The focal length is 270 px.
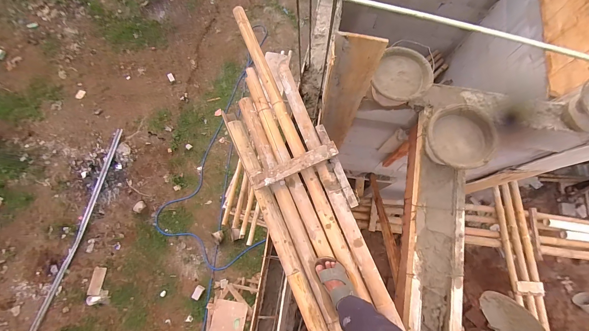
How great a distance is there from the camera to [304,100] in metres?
1.292

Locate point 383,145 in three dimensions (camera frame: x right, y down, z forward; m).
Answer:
(0.581, -0.129, 1.743)

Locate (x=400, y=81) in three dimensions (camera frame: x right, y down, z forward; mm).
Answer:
(440, -349, 1110)

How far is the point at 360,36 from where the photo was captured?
33.68 inches

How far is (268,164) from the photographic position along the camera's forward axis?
1.135 m

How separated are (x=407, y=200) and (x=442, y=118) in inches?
17.07

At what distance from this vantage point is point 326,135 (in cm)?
112.3

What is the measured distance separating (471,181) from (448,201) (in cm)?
104.5

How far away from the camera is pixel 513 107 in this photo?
123.0 cm

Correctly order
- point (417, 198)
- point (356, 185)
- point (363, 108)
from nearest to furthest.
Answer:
point (417, 198)
point (363, 108)
point (356, 185)

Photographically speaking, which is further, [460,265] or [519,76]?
[519,76]

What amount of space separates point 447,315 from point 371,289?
325mm

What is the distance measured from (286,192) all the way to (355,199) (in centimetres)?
27.9

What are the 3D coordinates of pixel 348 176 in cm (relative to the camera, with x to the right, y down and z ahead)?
(48.7, 9.7, 241.1)

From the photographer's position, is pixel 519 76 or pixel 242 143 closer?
pixel 242 143

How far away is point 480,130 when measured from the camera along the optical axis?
3.484ft

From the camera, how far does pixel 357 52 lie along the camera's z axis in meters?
0.955

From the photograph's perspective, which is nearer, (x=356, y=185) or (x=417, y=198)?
(x=417, y=198)

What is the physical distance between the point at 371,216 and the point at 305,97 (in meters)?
1.711

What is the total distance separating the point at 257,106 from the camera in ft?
4.015

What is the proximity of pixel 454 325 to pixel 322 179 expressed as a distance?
738 millimetres

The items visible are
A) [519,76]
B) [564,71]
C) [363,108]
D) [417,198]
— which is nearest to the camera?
[417,198]

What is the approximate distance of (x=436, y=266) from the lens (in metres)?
1.054
